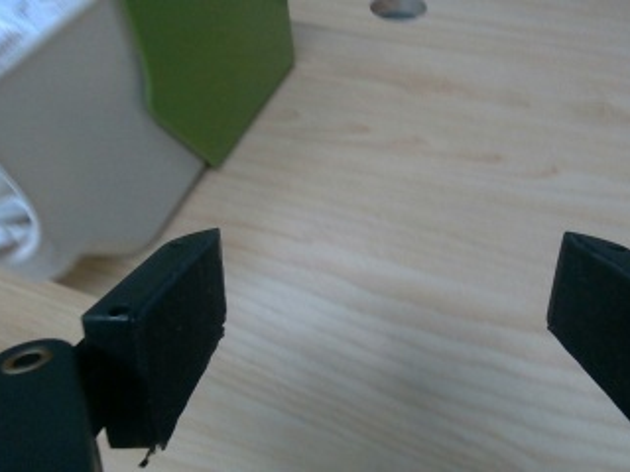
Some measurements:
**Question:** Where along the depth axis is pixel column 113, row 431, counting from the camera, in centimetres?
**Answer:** It's 7.1 centimetres away.

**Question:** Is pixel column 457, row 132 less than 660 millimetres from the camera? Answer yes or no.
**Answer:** Yes.

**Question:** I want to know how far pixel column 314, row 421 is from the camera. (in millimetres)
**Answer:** Approximately 176 millimetres.

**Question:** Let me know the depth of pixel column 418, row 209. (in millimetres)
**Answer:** 236 millimetres or so.

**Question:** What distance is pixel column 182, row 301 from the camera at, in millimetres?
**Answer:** I'd estimate 78 millimetres.

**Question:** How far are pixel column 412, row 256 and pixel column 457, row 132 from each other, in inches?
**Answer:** Estimated: 4.0 inches.

